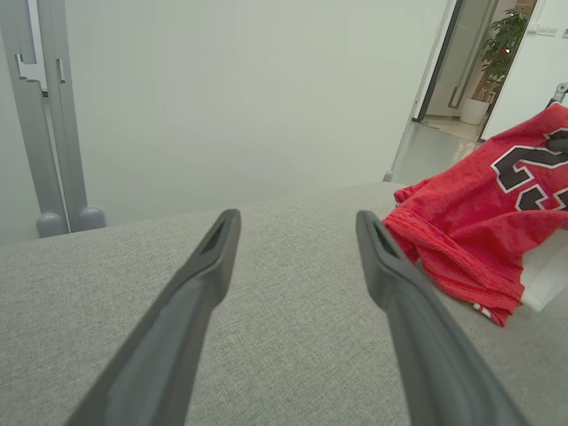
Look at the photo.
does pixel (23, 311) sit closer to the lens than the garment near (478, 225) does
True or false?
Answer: true
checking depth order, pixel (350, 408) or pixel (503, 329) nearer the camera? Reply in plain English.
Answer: Pixel (350, 408), by the look of it.
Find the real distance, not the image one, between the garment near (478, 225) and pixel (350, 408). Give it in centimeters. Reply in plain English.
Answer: I'd say 21 centimetres.
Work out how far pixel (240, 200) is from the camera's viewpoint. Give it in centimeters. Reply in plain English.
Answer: The depth is 76 centimetres.
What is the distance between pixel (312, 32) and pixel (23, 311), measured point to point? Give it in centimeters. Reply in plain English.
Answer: It's about 71 centimetres.
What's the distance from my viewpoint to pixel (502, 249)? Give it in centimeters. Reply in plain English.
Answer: Roughly 27 centimetres.
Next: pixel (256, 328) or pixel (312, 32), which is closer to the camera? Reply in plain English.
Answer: pixel (256, 328)
